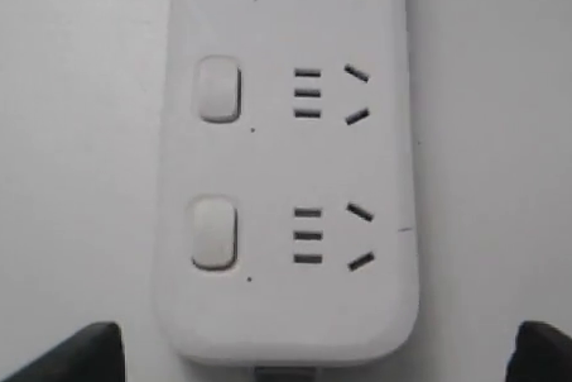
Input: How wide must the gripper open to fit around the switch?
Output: 1.2 cm
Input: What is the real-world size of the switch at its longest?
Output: 2.0 cm
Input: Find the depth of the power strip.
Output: 17.2 cm
